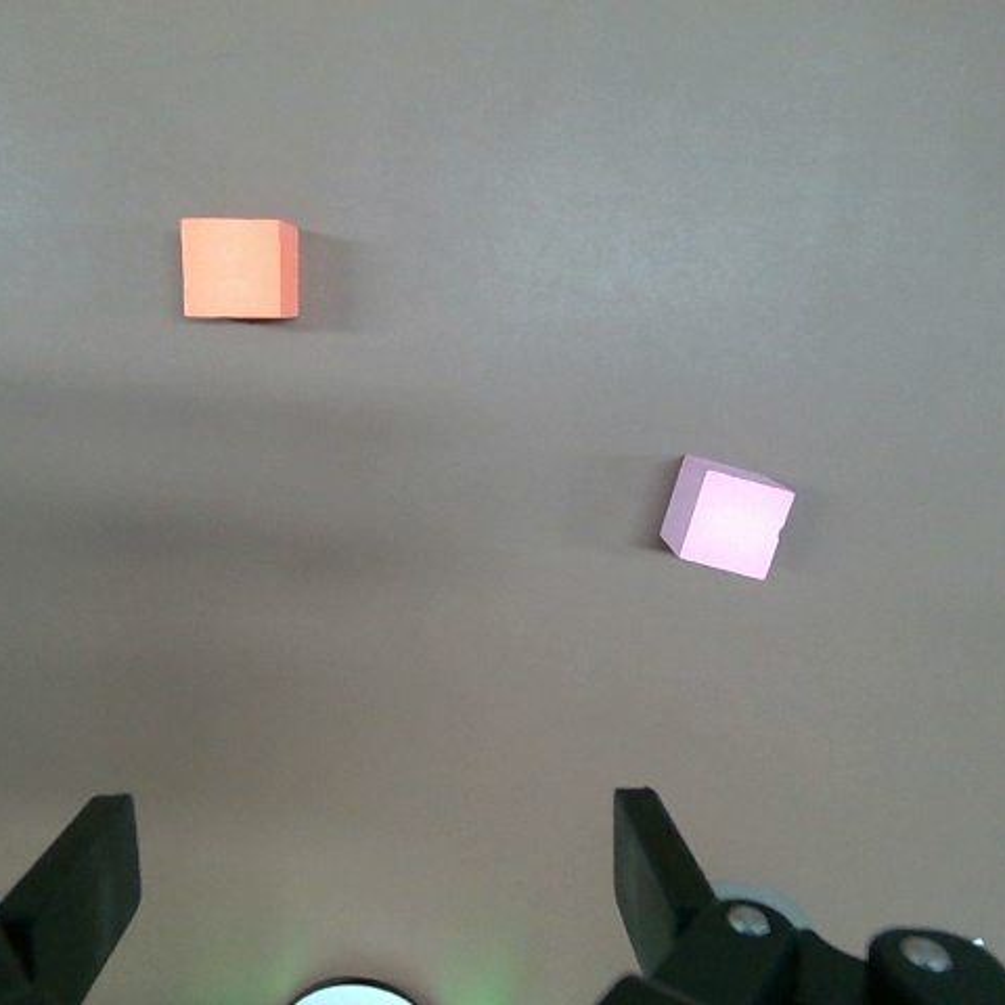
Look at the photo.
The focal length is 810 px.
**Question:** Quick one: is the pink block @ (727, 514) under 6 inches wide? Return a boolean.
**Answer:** true

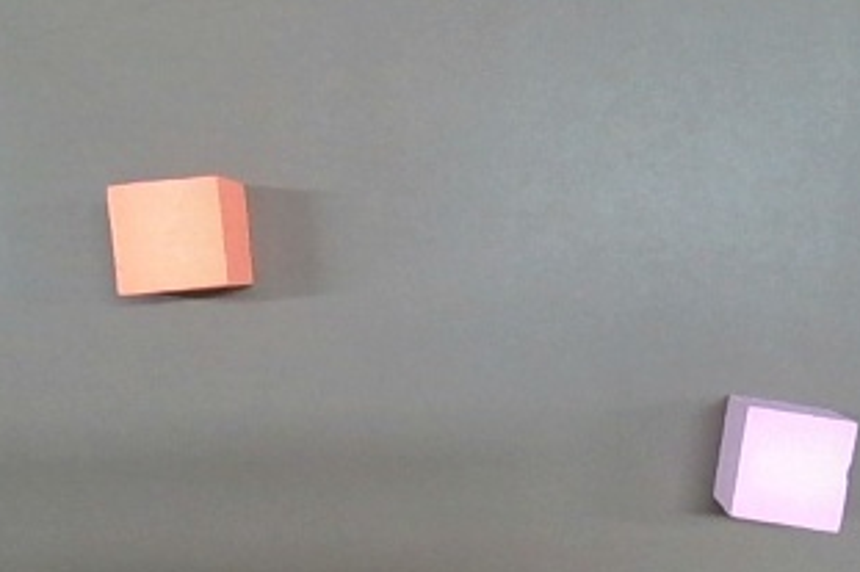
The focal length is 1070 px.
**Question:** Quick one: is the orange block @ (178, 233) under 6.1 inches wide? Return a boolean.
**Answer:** true

